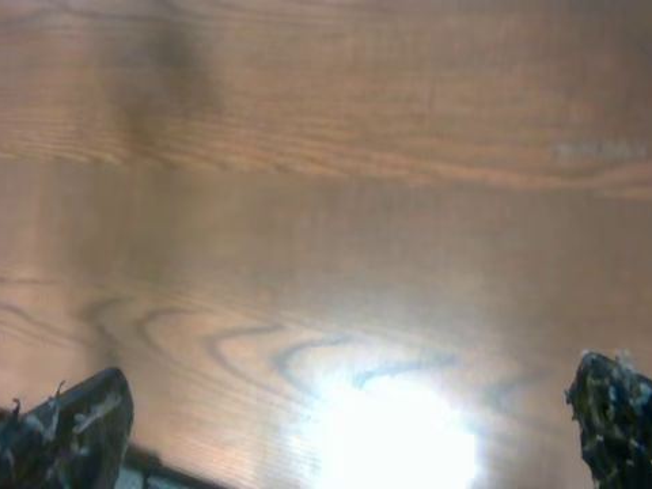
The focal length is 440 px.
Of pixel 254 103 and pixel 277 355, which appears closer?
pixel 277 355

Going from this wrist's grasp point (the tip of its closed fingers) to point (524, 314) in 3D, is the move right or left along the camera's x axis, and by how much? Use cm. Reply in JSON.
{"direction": "right", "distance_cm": 19.5}

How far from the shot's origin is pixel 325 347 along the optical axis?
50.1 centimetres

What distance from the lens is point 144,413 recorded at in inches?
22.82

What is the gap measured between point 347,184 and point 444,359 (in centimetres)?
22.0

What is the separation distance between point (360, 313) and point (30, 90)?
0.643 m

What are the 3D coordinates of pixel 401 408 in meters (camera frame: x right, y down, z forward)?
(0.080, 0.174, 0.466)

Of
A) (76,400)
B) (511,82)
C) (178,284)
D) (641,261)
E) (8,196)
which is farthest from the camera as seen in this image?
(8,196)

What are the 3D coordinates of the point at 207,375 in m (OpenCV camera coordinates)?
(-0.147, 0.163, 0.552)

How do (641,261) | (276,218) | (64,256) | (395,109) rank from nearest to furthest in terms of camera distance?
(641,261), (395,109), (276,218), (64,256)

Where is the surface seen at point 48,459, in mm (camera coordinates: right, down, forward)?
(-45, 35, 72)

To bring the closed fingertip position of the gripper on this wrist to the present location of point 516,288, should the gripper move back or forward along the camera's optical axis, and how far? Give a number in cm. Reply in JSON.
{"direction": "forward", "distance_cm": 34.1}

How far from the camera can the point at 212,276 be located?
1.842 feet

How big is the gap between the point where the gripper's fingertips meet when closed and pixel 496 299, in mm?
387

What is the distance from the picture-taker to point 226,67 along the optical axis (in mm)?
584

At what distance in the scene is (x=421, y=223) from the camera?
1.559 ft

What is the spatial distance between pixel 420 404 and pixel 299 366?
14.2cm

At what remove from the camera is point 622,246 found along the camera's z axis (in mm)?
406

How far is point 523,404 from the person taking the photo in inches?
16.72

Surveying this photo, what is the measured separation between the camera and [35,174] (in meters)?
0.690

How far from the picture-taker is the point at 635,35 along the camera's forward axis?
1.371ft

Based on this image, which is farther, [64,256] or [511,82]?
[64,256]

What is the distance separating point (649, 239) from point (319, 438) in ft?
1.287

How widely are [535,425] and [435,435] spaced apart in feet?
0.323

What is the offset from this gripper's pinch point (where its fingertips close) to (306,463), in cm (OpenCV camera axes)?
(-2.5, 21.3, 40.3)

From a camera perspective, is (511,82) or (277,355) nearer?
(511,82)

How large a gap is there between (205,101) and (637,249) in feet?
1.732
